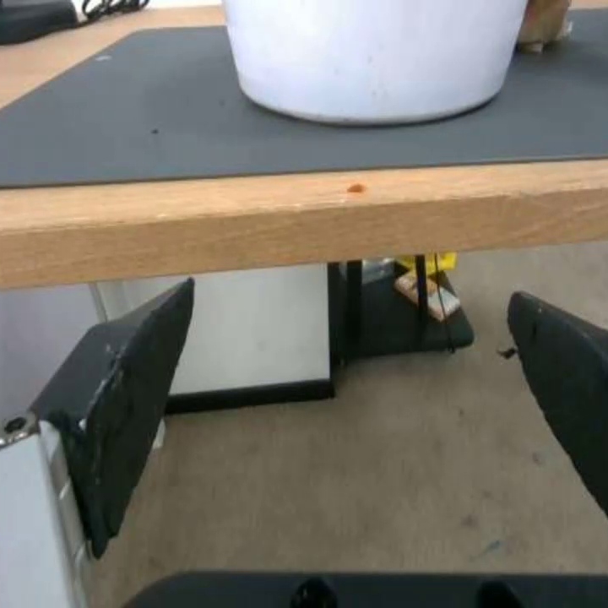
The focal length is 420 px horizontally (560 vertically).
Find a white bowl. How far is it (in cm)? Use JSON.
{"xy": [317, 60], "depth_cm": 22.0}
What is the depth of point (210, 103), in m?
0.285
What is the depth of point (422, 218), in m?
0.188
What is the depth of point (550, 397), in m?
0.107
